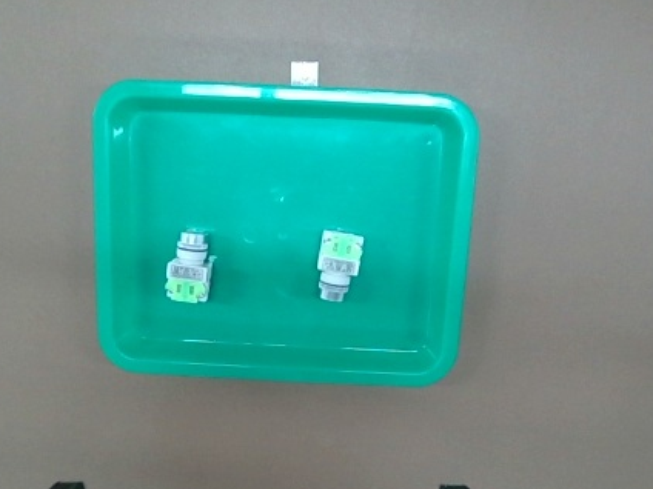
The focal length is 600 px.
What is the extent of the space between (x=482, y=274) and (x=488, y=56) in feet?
0.648

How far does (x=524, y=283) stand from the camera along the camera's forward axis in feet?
1.881

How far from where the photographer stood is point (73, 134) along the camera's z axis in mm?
541

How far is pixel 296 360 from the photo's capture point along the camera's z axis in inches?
22.17

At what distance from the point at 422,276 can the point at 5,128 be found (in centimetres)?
41.0

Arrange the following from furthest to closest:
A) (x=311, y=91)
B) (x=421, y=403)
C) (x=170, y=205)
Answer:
(x=421, y=403)
(x=170, y=205)
(x=311, y=91)

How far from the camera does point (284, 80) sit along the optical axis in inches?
21.22

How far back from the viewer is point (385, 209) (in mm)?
559

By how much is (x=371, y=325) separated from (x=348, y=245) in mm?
89

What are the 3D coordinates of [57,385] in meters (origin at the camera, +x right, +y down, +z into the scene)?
(-0.269, 0.141, 0.579)

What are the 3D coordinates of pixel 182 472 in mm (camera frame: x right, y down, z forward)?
(-148, 235, 597)

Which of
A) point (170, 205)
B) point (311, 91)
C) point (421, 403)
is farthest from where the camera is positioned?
point (421, 403)

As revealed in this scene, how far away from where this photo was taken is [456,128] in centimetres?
52.5

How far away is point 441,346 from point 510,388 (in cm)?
9.9

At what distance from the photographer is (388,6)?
0.531 meters

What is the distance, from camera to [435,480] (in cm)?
60.4

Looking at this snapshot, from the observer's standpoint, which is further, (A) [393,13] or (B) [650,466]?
(B) [650,466]

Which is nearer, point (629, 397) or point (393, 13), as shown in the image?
point (393, 13)

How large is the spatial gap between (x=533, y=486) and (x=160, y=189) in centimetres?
47.7

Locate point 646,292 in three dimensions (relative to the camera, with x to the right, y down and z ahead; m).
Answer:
(0.305, 0.047, 0.577)

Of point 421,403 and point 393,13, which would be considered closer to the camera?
point 393,13

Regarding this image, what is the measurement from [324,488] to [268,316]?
0.192 m

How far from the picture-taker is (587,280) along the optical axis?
1.884ft
